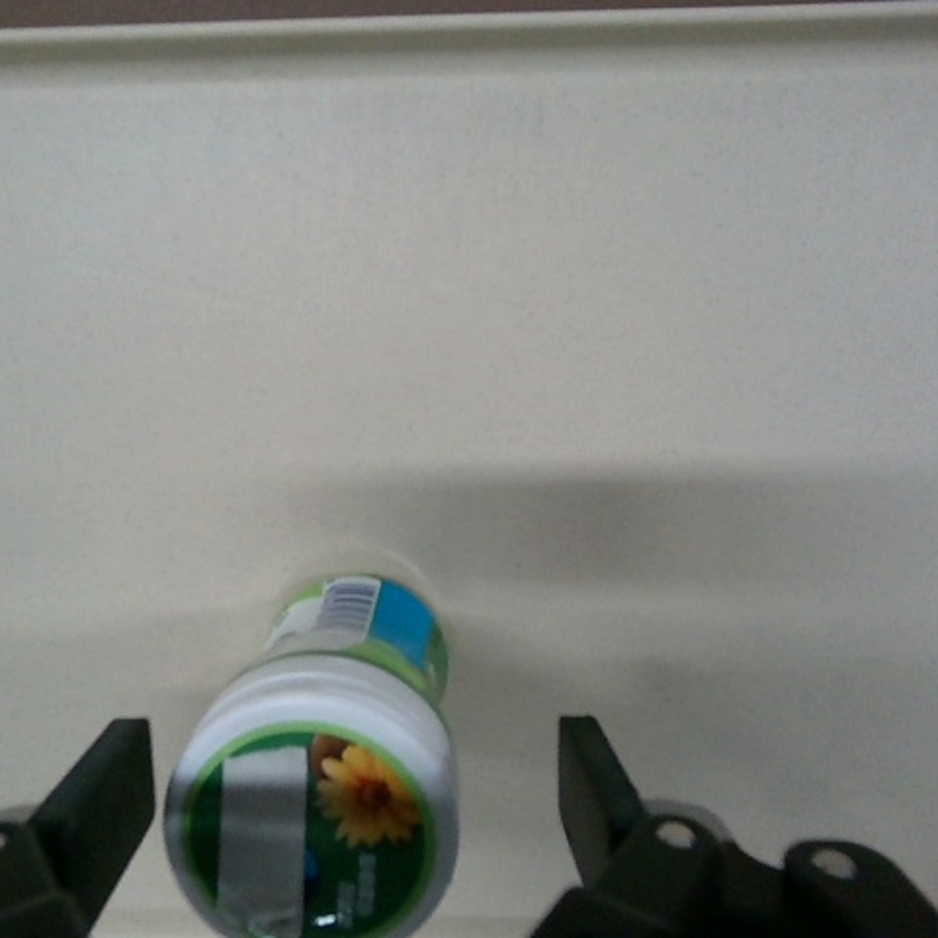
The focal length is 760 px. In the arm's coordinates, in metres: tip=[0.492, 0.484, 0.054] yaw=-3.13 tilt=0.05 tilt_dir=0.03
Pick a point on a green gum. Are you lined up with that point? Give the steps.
Green gum: at (317, 798)
Where the gripper would land: (358, 728)
Gap right in the picture ≈ -0.005 m
Gap up in the picture ≈ -0.003 m
Picture right, in the arm's axes = (cos(yaw), sin(yaw)) = (cos(-3.13), sin(-3.13)) = (-1.000, -0.012)
Picture up, in the arm's axes = (-sin(yaw), cos(yaw)) = (0.012, -1.000)
Move = gap right * picture right + gap up * picture up = -0.005 * (-1.000, -0.012) + (-0.003) * (0.012, -1.000) = (0.005, 0.003) m
New position = tip + move = (0.492, 0.484) + (0.005, 0.003) = (0.497, 0.487) m
Distance to move = sqrt(0.005^2 + 0.003^2) = 0.006 m
Lined up (within 0.02 m)? 0.006 < 0.02, so yes
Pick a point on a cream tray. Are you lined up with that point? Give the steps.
Cream tray: at (358, 294)
Where the gripper would land: (358, 728)
Gap right in the picture ≈ -0.004 m
Gap up in the picture ≈ 0.094 m
Picture right, in the arm's axes = (cos(yaw), sin(yaw)) = (cos(-3.13), sin(-3.13)) = (-1.000, -0.012)
Picture up, in the arm's axes = (-sin(yaw), cos(yaw)) = (0.012, -1.000)
Move = gap right * picture right + gap up * picture up = -0.004 * (-1.000, -0.012) + 0.094 * (0.012, -1.000) = (0.005, -0.094) m
New position = tip + move = (0.492, 0.484) + (0.005, -0.094) = (0.497, 0.390) m
Distance to move = sqrt(0.005^2 + (-0.094)^2) = 0.094 m
Lined up (within 0.02 m)? 0.094 >= 0.02, so no
